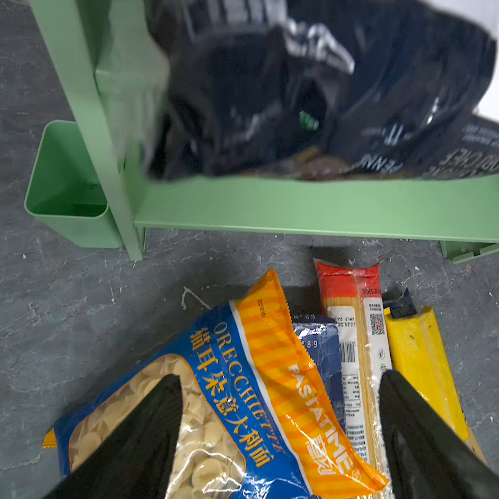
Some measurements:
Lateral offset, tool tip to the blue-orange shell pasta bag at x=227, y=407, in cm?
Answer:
4.1 cm to the left
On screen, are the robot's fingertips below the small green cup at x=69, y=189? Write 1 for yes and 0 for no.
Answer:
1
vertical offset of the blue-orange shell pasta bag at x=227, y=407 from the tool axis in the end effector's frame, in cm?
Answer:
13.3 cm down
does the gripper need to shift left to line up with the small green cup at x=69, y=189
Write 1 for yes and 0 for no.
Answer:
1
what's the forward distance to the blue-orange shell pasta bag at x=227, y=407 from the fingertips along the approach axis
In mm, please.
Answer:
about 83 mm
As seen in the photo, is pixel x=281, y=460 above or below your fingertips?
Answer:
below
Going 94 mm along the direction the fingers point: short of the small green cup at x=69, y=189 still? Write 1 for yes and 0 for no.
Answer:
1
